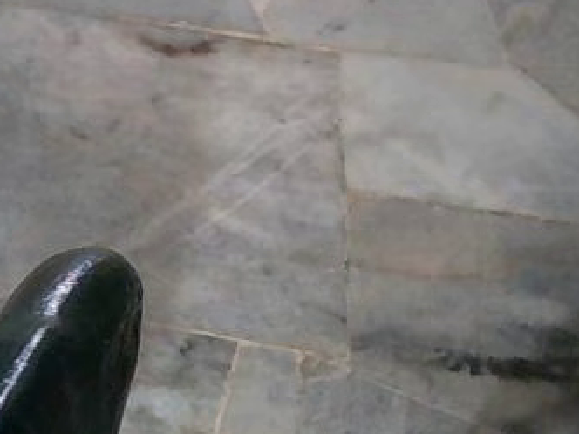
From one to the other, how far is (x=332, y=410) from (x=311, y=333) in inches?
2.99

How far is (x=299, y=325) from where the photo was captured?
69.4 centimetres

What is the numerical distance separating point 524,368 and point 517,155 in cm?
21.5

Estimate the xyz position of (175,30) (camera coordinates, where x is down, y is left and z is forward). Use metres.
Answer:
(-0.200, 0.122, 0.784)

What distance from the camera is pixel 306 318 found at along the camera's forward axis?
0.69 meters

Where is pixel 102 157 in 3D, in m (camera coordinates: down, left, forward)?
(-0.061, 0.194, 0.755)

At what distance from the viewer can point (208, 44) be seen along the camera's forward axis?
30.59 inches

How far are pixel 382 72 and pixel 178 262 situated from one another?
0.950 feet

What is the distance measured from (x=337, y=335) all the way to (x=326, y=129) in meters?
0.21

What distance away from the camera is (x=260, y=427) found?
0.67 m

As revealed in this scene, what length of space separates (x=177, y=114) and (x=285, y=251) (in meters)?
0.19

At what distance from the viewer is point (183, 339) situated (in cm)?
69.9

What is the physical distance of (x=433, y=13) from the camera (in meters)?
0.77

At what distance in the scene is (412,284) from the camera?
0.69 m

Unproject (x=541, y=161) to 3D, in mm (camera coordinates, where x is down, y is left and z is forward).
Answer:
(-57, -257, 719)

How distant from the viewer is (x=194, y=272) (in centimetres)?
71.5

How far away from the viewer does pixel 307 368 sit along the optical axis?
2.239ft
